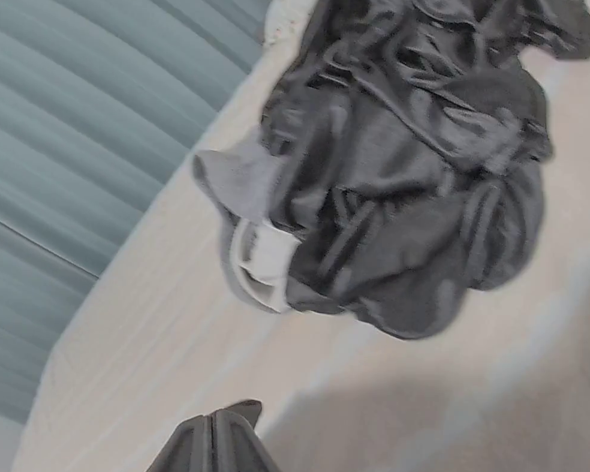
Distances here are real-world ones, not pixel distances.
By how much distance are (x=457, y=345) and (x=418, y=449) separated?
5.3 cm

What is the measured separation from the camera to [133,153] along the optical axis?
3.876ft

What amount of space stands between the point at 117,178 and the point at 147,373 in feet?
3.664

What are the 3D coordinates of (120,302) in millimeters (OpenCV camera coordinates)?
(-396, 153, 625)

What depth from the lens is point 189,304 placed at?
1.217 feet

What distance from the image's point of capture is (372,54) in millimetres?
191

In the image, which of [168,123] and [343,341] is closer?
[343,341]

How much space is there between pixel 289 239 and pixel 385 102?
0.101m

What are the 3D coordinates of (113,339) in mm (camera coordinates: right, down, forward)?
(-352, 207, 520)

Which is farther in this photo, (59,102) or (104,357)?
(59,102)

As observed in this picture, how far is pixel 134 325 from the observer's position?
474 mm

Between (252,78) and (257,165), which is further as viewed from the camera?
(252,78)

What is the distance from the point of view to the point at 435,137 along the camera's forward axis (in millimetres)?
172

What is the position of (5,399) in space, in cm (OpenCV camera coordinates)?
(-200.1, 119.3, 138.9)

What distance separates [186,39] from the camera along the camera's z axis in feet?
3.583

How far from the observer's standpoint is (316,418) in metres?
0.172

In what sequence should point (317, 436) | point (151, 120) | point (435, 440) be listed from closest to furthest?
point (435, 440)
point (317, 436)
point (151, 120)

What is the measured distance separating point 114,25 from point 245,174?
49.00 inches

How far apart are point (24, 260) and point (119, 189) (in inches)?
25.13

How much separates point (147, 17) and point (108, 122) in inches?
18.21

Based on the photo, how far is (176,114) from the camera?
3.919ft

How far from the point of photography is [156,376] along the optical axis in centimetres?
32.5

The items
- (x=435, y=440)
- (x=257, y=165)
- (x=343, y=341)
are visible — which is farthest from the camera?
(x=257, y=165)
